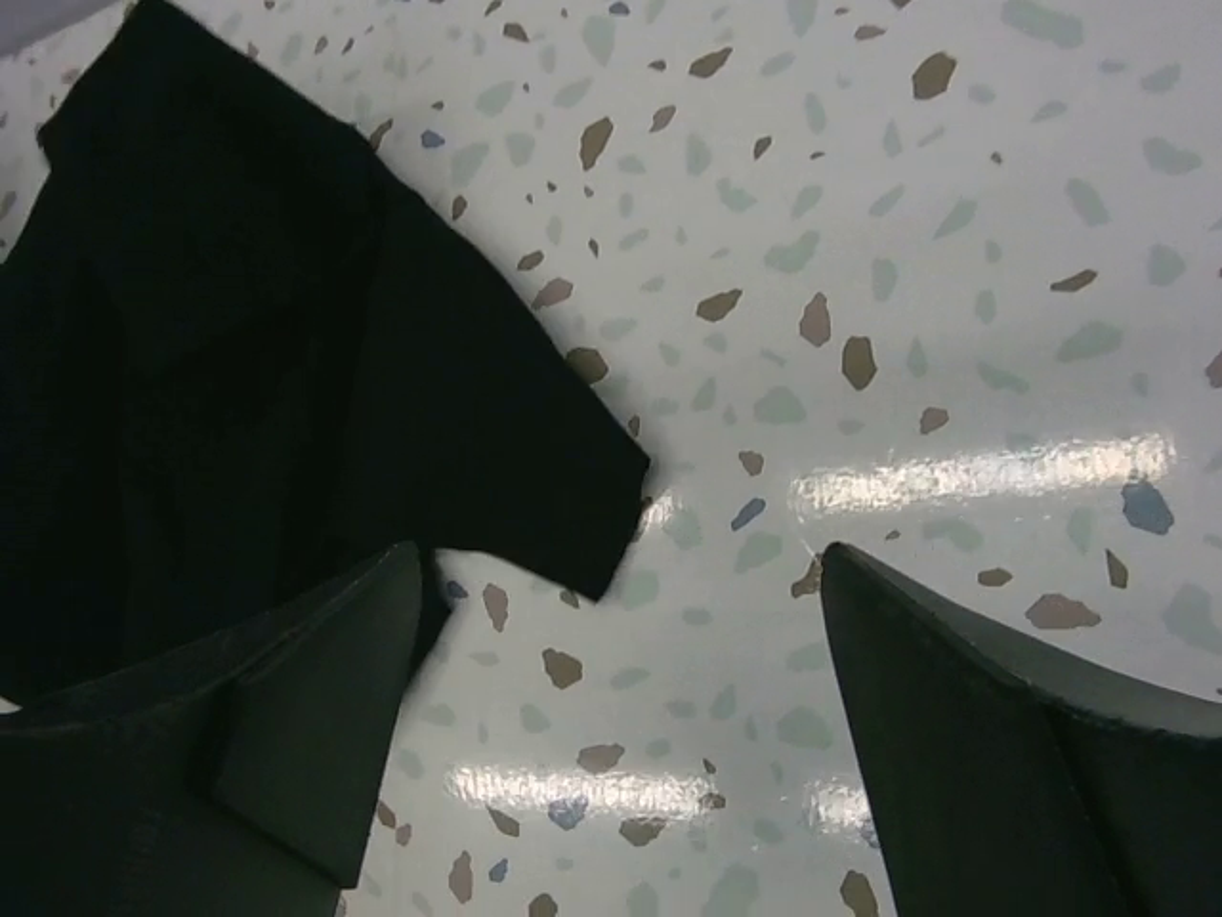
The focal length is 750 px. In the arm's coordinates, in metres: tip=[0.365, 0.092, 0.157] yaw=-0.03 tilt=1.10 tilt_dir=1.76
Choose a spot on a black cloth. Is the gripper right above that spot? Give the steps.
Black cloth: pixel (273, 377)
Going straight down, the gripper lands at: (778, 581)
Error right in the image ≈ -0.236 m
Error up in the image ≈ 0.100 m
Image right, in the arm's axes = (cos(yaw), sin(yaw)) = (cos(-0.03), sin(-0.03)) = (1.000, -0.030)
Image up, in the arm's axes = (-sin(yaw), cos(yaw)) = (0.030, 1.000)
Move = error right × image right + error up × image up = -0.236 × (1.000, -0.030) + 0.100 × (0.030, 1.000) = (-0.233, 0.107) m
Goal = tip + move = (0.365, 0.092) + (-0.233, 0.107) = (0.132, 0.199) m
Distance to move = √((-0.233)² + 0.107²) = 0.256 m
Lined up (within 0.02 m)? 0.256 ≥ 0.02, so no
